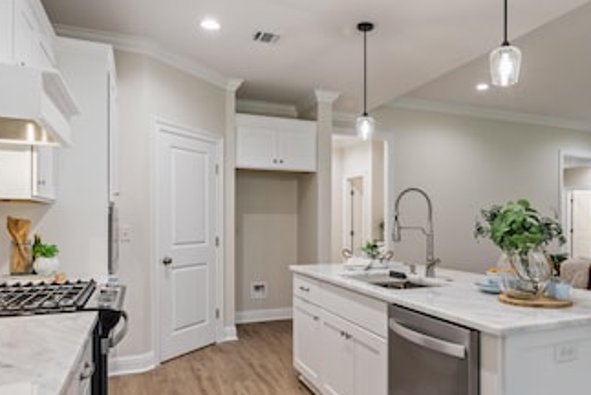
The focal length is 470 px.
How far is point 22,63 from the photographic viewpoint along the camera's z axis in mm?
2339

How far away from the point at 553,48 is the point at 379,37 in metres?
1.86

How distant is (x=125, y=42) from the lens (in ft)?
13.3

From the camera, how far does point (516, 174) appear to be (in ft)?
22.3

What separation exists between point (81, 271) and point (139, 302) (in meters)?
0.87

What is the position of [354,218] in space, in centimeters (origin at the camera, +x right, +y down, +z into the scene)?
(94, 34, 708)

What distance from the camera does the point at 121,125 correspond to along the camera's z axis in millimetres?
4061

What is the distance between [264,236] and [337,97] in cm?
190

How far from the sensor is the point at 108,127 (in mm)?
3316

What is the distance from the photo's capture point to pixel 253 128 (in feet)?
17.2

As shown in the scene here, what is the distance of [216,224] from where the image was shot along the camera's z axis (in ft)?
15.9

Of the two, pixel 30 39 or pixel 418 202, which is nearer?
pixel 30 39

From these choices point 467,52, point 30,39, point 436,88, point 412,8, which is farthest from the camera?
point 436,88

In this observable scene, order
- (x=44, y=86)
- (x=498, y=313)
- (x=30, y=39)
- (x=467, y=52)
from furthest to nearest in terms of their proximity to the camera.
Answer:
(x=467, y=52), (x=30, y=39), (x=44, y=86), (x=498, y=313)

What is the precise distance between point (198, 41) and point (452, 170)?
13.0 ft

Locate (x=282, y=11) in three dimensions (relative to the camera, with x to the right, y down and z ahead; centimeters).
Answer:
(-6, -131, 345)

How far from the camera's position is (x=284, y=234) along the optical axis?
5.95 metres

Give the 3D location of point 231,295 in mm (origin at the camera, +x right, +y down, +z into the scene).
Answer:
(-639, 1048, 5032)

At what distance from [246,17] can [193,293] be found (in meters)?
2.50

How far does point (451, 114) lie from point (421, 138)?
2.05 feet

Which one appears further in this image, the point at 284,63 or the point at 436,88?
the point at 436,88

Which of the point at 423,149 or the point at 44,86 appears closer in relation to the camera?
the point at 44,86

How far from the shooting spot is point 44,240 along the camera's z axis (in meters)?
3.18
